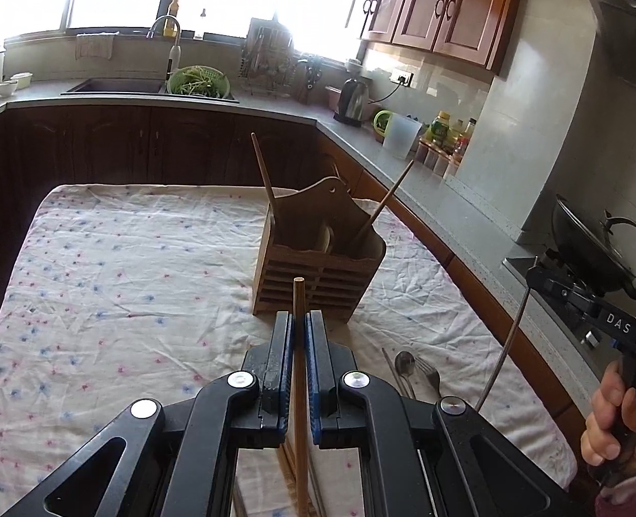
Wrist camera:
Input: Under 88 centimetres from the camera, the point at x=152, y=267?
Output: Yes
Input: Under 180 centimetres from the camera, the point at x=294, y=141?
Output: Yes
Input: Under 20 centimetres from the camera, the point at x=511, y=367?
Output: No
Input: Under 20 centimetres from the camera, the point at x=200, y=286?
Output: No
Input: Under 110 centimetres from the camera, the point at x=218, y=267?
Output: Yes
Input: Under 100 centimetres from the camera, the point at x=342, y=41?
Output: No
